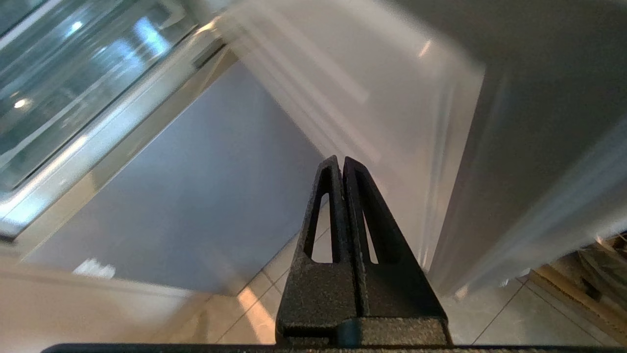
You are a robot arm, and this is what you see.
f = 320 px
How far is the spot at pixel (207, 190) from the spot at pixel (123, 247) in centimeters?
approximately 22.1 centimeters
I'd like to know which is nearer the camera: the spot at pixel (155, 84) or the spot at pixel (207, 190).
the spot at pixel (155, 84)
What's the camera depth reading for the spot at pixel (123, 247) in centimeters?
approximately 70.1 centimeters
How far from the camera would you say the spot at pixel (231, 102) is in centimeters?
approximately 67.7 centimeters
How do the spot at pixel (218, 52) and the spot at pixel (70, 101) compare, which is closer to the camera?
the spot at pixel (70, 101)
Please report the distance between the lens and the spot at pixel (74, 129). I need it in centimeters.
approximately 56.9 centimeters
Find the real distance, not the image one, between the spot at pixel (74, 129) and the spot at pixel (231, 102). I need it in centimeters.
approximately 29.2 centimeters
